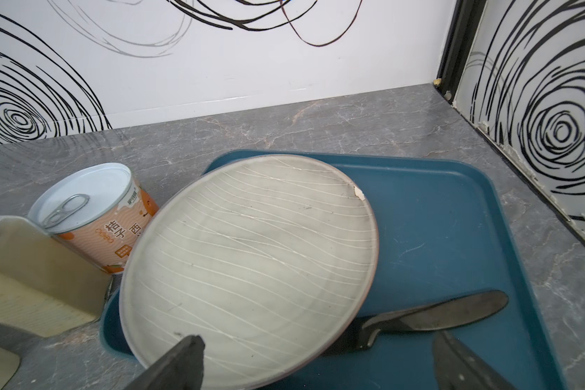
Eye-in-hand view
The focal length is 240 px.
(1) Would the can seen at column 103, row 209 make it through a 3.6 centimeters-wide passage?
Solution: no
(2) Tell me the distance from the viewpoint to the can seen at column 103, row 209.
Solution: around 18.4 centimeters
